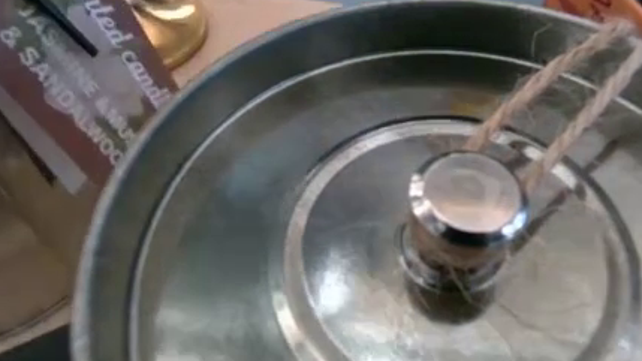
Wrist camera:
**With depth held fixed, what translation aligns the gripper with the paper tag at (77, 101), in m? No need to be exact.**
left: 0.07; up: 0.04

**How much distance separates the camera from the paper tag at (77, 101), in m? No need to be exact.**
0.10

